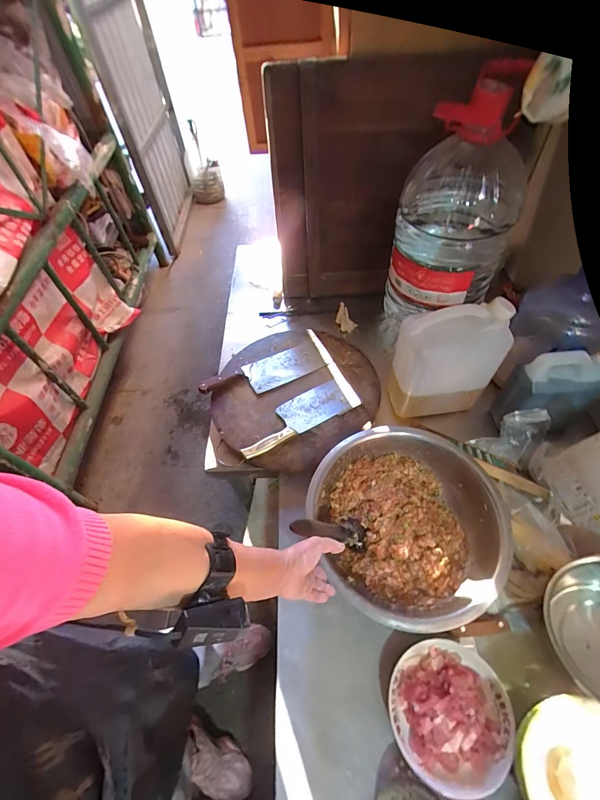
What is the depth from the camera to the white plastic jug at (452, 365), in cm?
74.8
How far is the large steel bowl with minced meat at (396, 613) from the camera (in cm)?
65.8
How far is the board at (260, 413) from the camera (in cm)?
84.7
